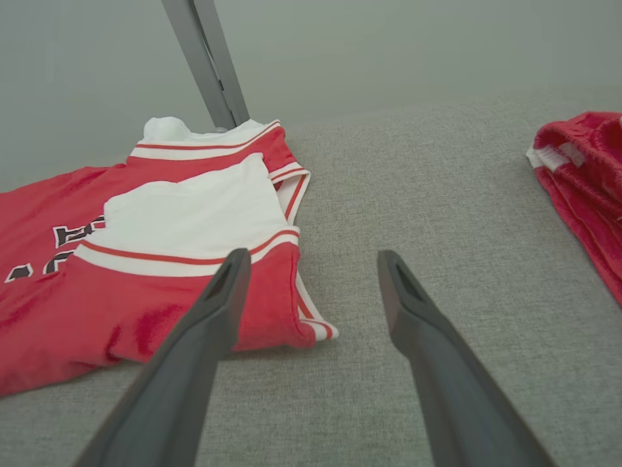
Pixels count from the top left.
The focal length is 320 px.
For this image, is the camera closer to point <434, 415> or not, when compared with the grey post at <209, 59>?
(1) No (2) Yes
2

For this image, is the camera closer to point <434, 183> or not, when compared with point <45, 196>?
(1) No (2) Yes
2

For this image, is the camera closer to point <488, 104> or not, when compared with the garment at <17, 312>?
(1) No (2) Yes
1

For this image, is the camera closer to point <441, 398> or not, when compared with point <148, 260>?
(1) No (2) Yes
2

